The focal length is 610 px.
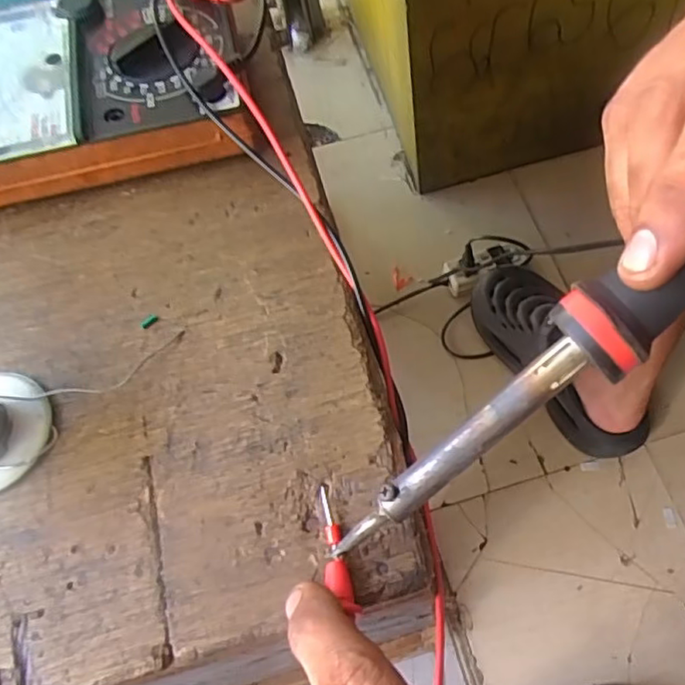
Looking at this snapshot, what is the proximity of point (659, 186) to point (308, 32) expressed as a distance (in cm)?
112.7

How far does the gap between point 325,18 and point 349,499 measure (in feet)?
3.869

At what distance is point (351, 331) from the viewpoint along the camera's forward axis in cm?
25.4

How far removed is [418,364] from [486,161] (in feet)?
1.097

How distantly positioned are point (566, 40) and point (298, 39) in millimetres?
538

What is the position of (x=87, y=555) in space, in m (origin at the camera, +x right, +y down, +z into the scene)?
(-0.088, 0.076, 0.223)

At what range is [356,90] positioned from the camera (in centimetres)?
109.4

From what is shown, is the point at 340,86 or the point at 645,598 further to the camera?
the point at 340,86

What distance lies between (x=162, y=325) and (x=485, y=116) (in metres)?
0.699

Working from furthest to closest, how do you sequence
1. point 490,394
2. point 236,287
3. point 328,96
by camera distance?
1. point 328,96
2. point 490,394
3. point 236,287

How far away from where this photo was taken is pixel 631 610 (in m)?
0.610

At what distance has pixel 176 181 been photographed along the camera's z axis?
0.309 m

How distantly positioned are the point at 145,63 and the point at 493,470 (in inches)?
22.12

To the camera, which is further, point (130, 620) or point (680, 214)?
point (130, 620)

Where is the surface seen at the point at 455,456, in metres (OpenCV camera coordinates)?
(0.035, 0.035, 0.185)

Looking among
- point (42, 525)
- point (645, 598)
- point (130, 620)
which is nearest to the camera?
point (130, 620)

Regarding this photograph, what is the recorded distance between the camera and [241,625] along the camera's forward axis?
0.202 meters

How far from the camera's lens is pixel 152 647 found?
20.3 centimetres

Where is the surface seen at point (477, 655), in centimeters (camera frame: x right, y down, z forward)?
(14.3, 33.3, 61.5)

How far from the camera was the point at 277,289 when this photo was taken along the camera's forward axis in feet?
0.883

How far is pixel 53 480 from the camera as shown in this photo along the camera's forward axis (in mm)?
240

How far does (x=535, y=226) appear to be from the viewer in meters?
0.879

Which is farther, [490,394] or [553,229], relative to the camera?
[553,229]
